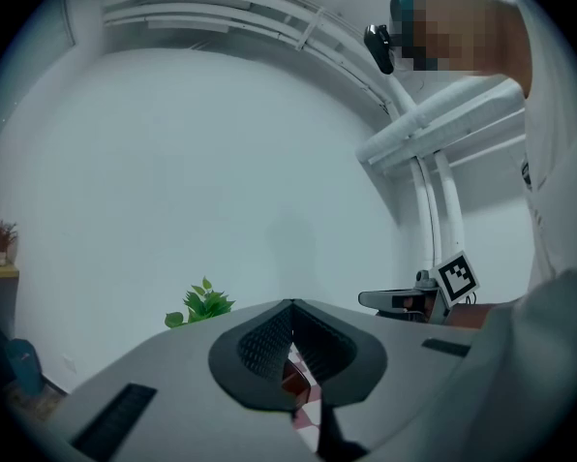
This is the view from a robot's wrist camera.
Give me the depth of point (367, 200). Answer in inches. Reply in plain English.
The camera sees point (367, 200) at a depth of 37.8 inches.
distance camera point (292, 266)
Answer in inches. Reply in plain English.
Point (292, 266) lies at roughly 25.8 inches from the camera.
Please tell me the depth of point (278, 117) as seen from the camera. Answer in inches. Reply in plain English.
Point (278, 117) sits 29.6 inches from the camera.
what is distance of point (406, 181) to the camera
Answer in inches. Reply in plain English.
Point (406, 181) has a depth from the camera of 43.9 inches.
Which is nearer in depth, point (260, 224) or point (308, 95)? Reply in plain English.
Of point (260, 224) and point (308, 95), the shallower in depth is point (260, 224).
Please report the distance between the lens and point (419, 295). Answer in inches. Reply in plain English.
Point (419, 295) is at a depth of 6.3 inches.
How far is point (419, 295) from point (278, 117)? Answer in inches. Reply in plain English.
Point (278, 117) lies at a distance from point (419, 295) of about 39.7 inches.
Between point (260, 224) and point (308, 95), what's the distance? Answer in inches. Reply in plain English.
Measured in 3D, the distance from point (260, 224) to point (308, 95) is 44.4 inches.
